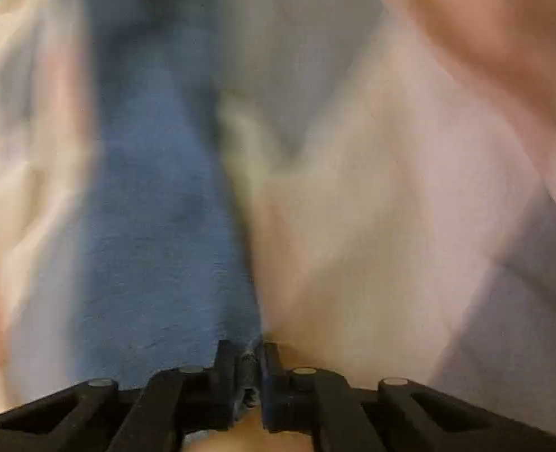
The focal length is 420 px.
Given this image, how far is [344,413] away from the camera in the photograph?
7.4 centimetres

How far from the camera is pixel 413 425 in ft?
0.218

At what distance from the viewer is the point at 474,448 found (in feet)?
0.182

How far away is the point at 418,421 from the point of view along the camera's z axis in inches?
2.66

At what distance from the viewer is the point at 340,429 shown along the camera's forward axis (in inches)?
2.64
